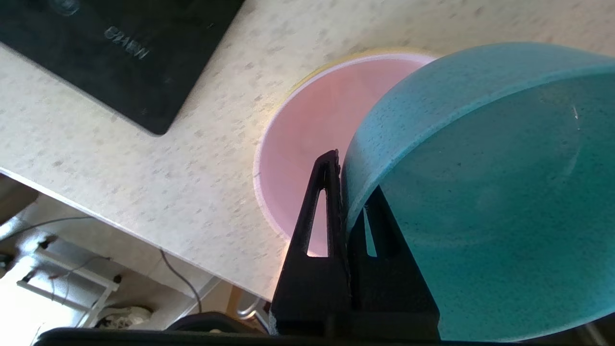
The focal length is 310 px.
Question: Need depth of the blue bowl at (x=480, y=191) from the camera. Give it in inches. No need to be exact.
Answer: 6

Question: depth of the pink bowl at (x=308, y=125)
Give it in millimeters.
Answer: 192

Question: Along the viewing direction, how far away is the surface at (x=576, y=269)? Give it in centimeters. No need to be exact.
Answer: 13

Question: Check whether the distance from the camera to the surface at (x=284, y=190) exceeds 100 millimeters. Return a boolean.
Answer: true

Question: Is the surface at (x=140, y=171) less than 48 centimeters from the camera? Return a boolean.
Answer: true

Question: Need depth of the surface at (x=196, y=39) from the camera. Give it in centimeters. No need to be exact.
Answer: 17

